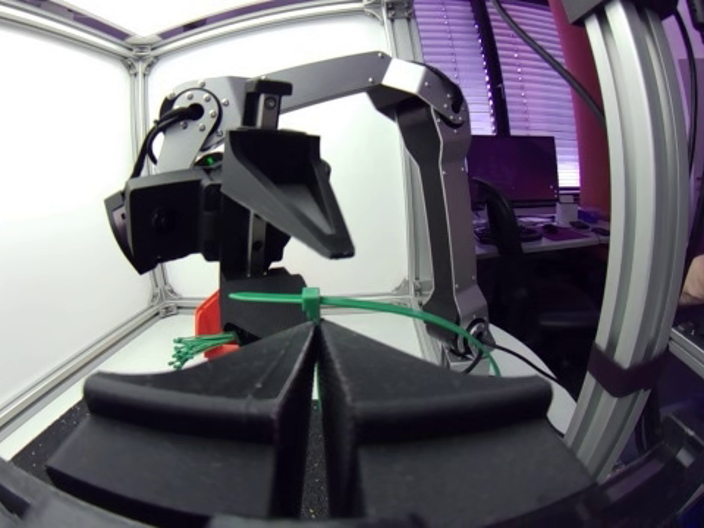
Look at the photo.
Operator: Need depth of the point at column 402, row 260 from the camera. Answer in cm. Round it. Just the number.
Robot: 83
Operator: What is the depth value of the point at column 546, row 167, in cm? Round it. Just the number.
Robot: 164
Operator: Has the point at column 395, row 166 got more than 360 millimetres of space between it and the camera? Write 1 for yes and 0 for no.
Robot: 1
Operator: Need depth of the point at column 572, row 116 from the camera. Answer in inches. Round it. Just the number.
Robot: 87
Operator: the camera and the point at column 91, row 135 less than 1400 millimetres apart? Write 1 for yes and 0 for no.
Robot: 1
